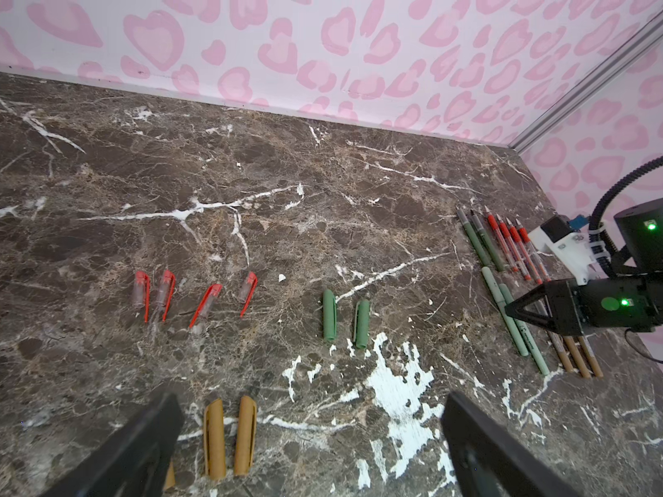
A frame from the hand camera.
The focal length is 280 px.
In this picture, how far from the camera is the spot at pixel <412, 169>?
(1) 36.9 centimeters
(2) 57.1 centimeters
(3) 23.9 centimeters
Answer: 2
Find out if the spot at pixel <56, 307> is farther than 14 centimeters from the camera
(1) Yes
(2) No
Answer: 1
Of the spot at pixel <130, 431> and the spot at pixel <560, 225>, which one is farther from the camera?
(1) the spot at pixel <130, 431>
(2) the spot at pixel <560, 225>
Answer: 2
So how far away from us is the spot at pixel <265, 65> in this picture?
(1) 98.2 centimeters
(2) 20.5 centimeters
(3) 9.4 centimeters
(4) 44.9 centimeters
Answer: 4
